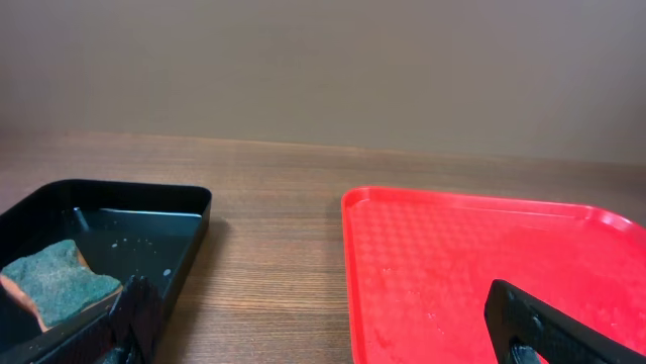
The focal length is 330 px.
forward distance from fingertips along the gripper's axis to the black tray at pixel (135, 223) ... 24 cm
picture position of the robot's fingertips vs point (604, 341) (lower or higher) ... higher
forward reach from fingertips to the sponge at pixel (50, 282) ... 13 cm
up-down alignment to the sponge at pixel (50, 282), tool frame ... 11 cm down
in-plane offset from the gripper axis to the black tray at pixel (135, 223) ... 21 cm to the left, 13 cm down
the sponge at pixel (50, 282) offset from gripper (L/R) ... 22 cm to the left
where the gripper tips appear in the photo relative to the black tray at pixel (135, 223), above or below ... below
